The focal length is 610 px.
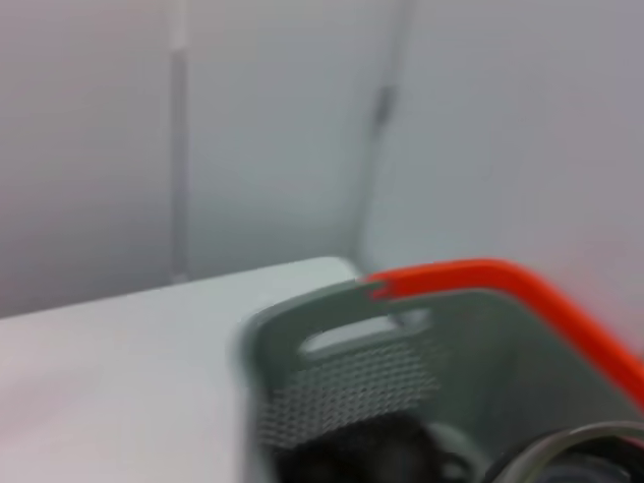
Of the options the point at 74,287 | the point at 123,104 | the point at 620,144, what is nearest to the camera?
the point at 620,144

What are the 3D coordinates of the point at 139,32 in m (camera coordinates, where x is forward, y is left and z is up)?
(0.633, 0.184, 0.212)

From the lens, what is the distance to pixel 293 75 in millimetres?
715

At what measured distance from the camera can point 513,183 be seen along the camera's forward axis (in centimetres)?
58.7

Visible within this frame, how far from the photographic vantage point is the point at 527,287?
513mm

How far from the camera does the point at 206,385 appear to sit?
61.0cm

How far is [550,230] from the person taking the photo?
55.0cm

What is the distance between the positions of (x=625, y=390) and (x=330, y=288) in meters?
0.222

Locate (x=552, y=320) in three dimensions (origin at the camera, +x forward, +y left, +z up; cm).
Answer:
(49.3, -18.4, -6.3)

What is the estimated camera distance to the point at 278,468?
1.705 feet

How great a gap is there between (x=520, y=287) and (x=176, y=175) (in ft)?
1.395

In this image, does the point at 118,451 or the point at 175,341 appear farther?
the point at 175,341

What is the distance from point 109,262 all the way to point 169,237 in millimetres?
80

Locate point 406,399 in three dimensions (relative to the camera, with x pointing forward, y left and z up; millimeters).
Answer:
(569, -78, -146)

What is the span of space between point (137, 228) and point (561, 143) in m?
0.499

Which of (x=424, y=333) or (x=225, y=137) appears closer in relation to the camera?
(x=424, y=333)

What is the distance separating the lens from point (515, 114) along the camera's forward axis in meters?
0.574

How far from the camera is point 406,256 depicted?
0.776 metres

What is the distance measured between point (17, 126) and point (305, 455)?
443 mm

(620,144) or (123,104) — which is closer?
(620,144)

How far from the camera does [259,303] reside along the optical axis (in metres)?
0.710

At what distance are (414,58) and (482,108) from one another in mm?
131

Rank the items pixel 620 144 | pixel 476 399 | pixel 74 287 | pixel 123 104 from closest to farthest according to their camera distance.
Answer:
pixel 620 144 → pixel 476 399 → pixel 123 104 → pixel 74 287
